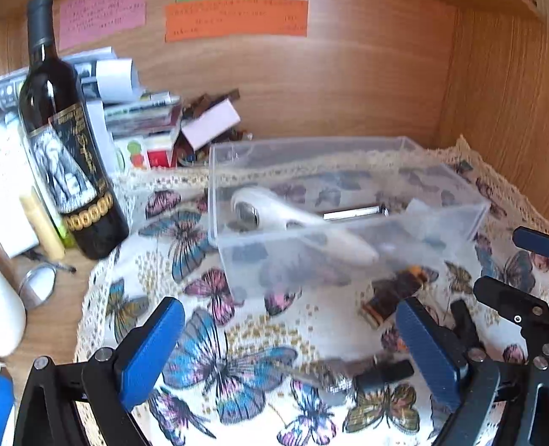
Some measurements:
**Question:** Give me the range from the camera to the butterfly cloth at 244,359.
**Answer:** Roughly 16cm.

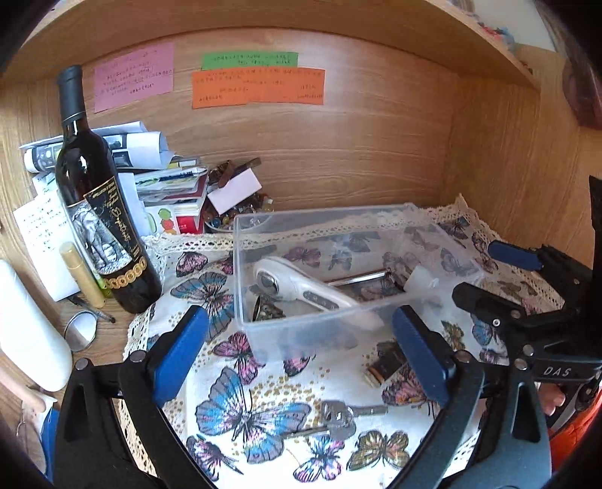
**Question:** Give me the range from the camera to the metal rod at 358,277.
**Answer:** Roughly 28cm.

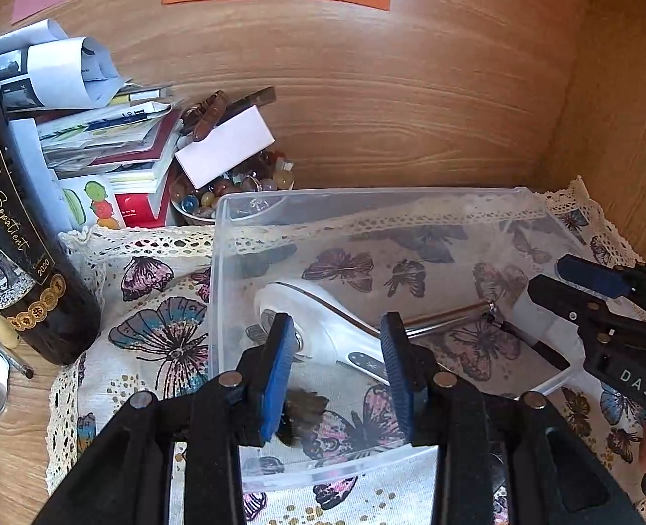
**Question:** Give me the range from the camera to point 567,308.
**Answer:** Roughly 13cm.

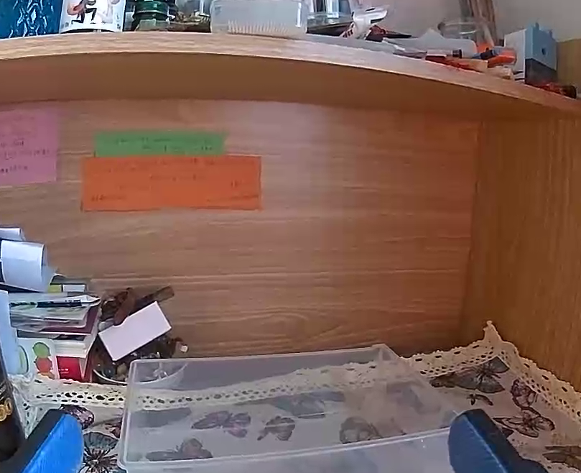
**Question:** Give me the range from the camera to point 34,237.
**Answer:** Roughly 45cm.

